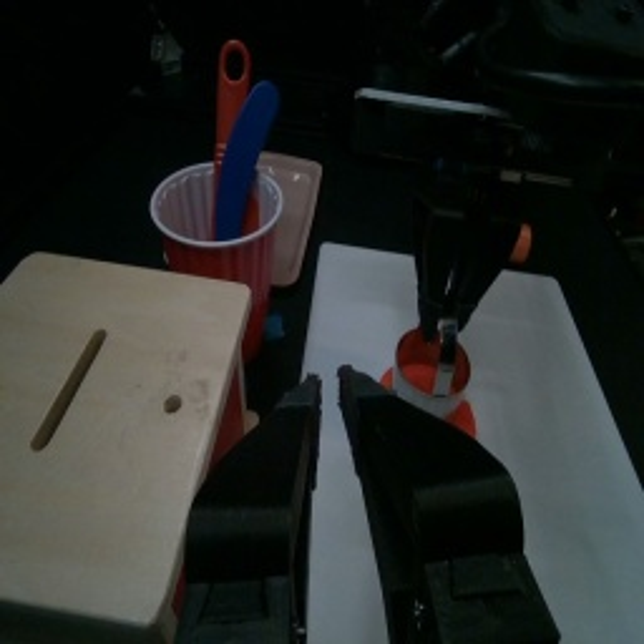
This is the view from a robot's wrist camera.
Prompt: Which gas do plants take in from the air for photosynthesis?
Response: Carbon dioxide

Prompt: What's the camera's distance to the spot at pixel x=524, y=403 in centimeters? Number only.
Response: 34.6

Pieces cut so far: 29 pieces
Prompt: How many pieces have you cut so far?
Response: 29 pieces

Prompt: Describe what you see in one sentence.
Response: In a dim scene, a second black gripper holds a metal ring over a flat orange-red piece on a white board, beside a light wooden box or stool and a red cup holding a blue and an orange-red utensil.

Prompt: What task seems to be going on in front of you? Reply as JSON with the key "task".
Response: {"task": "pressing a round cutter into a flat orange-red piece that looks like dough"}

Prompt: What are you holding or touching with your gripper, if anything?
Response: My gripper is open and isn't holding anything.

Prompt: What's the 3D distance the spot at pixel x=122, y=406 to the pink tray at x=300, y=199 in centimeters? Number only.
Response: 36.0

